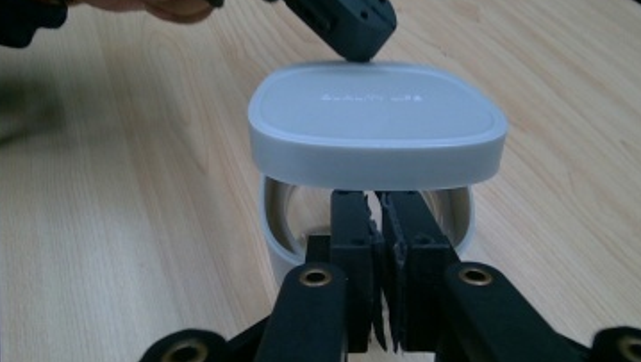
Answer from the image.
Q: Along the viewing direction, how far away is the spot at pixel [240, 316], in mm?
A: 212 mm
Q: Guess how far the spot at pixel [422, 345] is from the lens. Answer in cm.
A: 7.7 cm
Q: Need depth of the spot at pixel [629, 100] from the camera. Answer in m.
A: 0.315 m
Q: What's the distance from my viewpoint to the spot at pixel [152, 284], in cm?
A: 22.3 cm
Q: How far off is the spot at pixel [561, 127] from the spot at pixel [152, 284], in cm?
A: 31.0 cm
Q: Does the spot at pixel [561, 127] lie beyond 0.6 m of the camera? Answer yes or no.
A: no
